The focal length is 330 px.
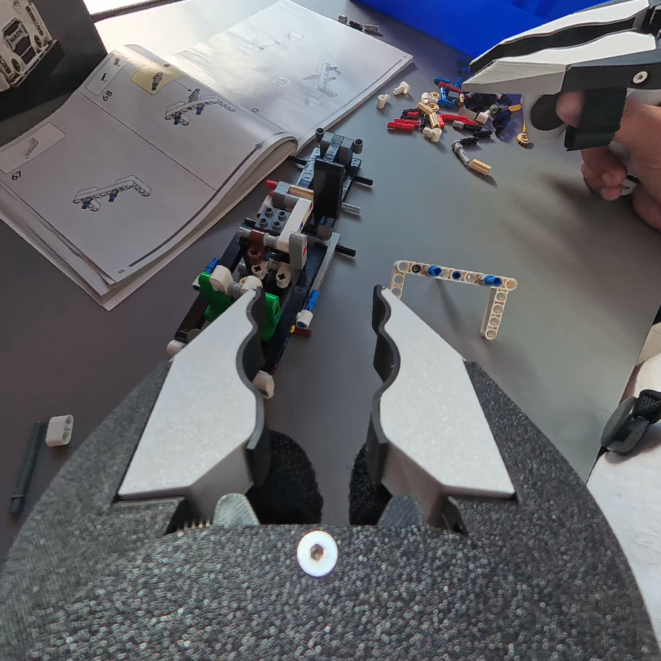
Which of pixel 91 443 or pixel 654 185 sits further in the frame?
pixel 654 185

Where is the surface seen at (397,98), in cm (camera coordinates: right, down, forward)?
(6.5, -22.5, 31.6)

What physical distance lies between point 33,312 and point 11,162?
0.142 meters

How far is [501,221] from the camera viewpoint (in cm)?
26.1

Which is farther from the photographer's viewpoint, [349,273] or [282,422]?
[349,273]

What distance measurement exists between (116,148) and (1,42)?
0.362 feet

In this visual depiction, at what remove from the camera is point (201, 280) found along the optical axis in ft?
0.517

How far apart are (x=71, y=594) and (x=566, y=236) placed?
32.6 cm

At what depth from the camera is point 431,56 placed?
1.151ft

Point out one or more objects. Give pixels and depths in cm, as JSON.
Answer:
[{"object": "half-built truck chassis", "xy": [291, 239], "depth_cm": 17.3}]

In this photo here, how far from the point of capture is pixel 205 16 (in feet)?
1.162

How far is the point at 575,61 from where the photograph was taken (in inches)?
7.72

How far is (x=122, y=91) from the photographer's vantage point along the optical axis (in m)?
0.262

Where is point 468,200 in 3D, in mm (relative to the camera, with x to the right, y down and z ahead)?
(112, -106, 267)

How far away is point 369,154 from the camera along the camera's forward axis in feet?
0.925

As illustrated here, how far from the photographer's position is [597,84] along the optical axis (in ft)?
0.647

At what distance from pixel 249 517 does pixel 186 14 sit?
0.506m

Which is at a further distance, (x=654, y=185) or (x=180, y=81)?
(x=180, y=81)
